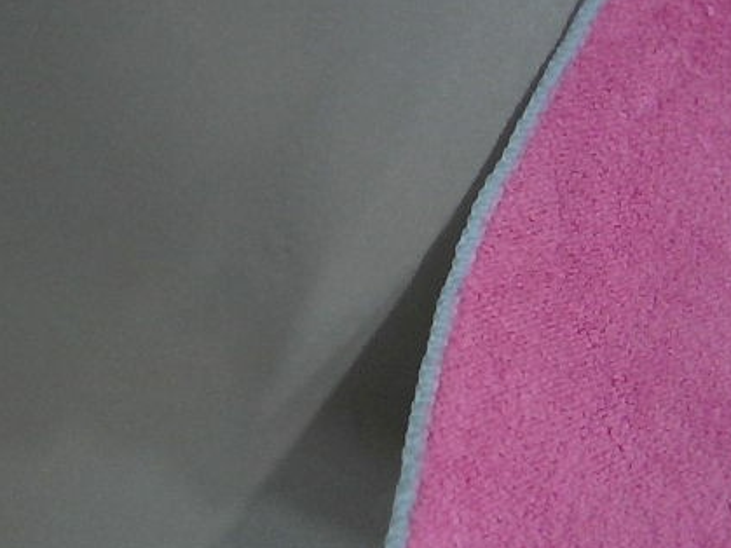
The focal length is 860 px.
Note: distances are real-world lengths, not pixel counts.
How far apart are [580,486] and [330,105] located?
0.121m

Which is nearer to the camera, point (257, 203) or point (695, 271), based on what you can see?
point (257, 203)

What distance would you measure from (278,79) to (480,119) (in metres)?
0.055

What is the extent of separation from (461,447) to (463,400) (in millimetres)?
12

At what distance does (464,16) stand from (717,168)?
0.084m

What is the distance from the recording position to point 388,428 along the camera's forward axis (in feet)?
0.744

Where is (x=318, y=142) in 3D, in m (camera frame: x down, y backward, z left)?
(-0.034, -0.220, 0.012)

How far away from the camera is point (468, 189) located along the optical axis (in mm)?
230

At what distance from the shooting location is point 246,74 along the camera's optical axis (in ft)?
0.704

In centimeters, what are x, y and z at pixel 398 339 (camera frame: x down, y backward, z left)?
(1.7, -22.7, -0.9)

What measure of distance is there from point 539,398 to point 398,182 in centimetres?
7.0

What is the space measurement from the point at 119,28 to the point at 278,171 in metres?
0.051

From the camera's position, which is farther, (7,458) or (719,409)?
(719,409)

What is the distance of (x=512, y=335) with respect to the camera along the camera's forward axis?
0.231 m

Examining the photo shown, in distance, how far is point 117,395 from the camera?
211 millimetres

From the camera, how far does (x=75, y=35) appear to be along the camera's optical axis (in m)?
0.203

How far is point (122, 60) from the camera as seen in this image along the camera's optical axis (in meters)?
0.206

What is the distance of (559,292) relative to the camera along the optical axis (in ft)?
0.766

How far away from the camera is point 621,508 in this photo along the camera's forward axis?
0.231m

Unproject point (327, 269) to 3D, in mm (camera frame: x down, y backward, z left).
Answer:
(-1, -222, 10)
